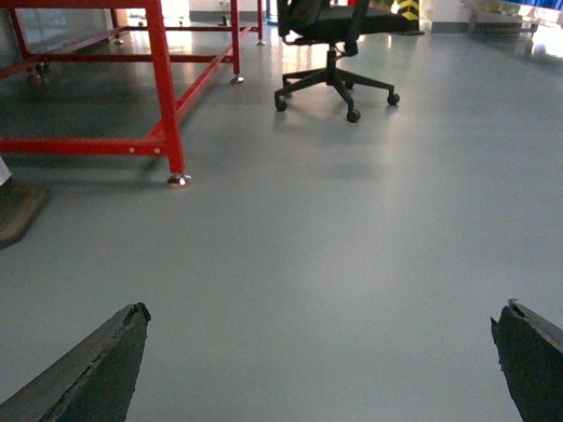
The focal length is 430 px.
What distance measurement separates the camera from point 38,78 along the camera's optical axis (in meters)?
2.630

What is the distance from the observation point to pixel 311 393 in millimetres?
756

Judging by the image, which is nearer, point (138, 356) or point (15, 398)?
point (15, 398)

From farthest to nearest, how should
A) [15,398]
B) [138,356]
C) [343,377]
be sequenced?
[343,377] → [138,356] → [15,398]

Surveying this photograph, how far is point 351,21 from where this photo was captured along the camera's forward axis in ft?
6.009

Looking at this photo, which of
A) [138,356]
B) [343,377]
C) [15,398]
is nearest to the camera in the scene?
[15,398]

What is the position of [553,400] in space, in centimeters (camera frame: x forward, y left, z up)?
(8.0, -5.1, -3.6)

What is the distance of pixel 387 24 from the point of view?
1920mm

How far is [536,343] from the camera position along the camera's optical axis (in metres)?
0.083

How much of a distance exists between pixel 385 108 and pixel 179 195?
1.258 meters

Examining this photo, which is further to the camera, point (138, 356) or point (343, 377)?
point (343, 377)

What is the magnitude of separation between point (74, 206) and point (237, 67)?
1538mm

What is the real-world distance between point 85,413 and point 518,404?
87 millimetres

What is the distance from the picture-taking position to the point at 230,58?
101.68 inches

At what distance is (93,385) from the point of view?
79mm

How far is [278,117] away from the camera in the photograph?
80.76 inches

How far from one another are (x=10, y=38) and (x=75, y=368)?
9.899ft

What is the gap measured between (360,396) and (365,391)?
16 mm

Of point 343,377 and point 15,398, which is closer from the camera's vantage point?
point 15,398

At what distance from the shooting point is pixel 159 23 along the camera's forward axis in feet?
3.829

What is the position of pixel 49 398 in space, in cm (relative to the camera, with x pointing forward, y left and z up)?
(7.0, 3.8, -3.1)

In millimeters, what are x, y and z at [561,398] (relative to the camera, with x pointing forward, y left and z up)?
(78, -51, -34)
